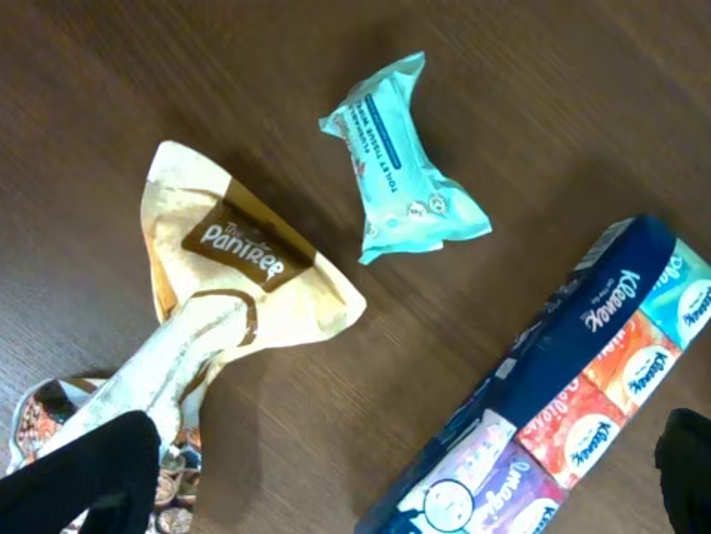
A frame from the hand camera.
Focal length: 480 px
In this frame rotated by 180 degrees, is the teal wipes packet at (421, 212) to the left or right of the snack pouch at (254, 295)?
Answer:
left
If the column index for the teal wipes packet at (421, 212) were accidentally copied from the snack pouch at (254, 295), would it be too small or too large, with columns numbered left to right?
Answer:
too small
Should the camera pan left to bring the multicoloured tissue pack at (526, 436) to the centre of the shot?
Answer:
no
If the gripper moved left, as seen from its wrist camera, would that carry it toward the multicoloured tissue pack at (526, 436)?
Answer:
no
